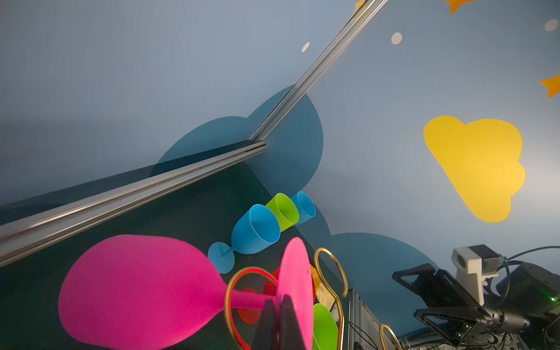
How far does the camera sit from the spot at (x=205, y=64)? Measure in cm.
28.1 centimeters
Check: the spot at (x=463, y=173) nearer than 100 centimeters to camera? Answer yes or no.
yes
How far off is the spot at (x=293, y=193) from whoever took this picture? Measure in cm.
81.7 centimeters
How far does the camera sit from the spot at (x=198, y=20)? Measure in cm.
22.0 centimeters
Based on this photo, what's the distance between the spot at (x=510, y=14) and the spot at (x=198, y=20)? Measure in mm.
701 millimeters
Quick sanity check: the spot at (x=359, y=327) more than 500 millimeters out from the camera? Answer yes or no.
yes
